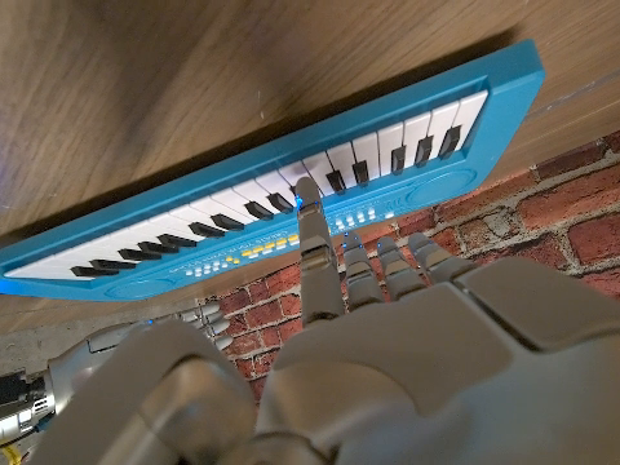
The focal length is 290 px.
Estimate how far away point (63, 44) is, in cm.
11.0
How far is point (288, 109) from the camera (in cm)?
18.1
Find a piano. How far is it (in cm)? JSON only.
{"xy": [403, 153], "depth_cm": 20.3}
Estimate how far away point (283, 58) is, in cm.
14.4
